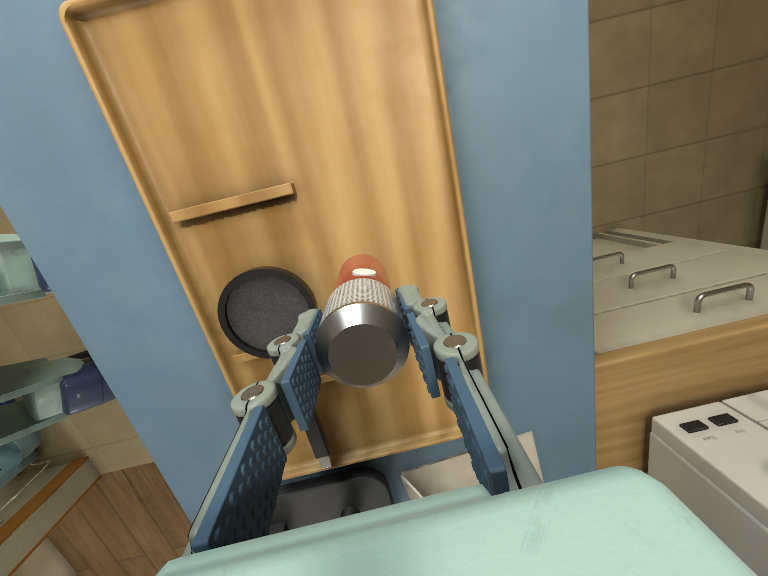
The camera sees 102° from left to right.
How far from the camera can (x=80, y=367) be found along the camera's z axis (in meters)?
0.61

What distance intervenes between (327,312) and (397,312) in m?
0.04

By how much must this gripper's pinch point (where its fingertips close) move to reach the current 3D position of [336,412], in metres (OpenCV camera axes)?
(-0.049, 0.135, 0.225)

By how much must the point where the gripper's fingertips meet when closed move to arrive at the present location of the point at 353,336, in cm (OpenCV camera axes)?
(-0.2, -0.2, -2.8)

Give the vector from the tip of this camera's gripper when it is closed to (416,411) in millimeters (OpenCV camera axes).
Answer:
(54, 137, 232)

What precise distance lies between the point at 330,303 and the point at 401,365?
0.05 m

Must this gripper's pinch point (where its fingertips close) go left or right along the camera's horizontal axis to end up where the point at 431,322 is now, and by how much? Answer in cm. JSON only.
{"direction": "right", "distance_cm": 3.2}

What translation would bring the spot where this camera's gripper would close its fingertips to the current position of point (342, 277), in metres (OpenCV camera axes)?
(-0.017, -0.031, 0.046)

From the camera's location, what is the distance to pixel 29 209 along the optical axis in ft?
1.00

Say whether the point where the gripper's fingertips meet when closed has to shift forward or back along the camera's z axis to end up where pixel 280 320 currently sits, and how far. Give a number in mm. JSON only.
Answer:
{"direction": "forward", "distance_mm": 158}

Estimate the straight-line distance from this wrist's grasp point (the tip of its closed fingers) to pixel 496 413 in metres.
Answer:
0.09

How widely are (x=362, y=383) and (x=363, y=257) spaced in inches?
5.03

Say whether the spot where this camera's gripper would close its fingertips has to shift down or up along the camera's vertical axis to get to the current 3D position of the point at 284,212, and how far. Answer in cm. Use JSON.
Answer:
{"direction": "up", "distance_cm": 10.1}

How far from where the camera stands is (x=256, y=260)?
32.9 centimetres

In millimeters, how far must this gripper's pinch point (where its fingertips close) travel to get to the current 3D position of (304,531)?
121

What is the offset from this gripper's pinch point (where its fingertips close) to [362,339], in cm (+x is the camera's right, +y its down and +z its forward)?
(0.2, 0.0, -2.7)

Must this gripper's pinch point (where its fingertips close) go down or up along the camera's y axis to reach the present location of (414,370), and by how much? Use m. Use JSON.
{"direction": "down", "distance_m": 0.078}

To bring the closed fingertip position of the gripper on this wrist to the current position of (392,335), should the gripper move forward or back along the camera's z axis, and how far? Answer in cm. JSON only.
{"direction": "back", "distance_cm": 2.6}

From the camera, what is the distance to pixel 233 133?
0.957ft

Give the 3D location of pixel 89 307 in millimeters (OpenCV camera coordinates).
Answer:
(-323, 21, 339)
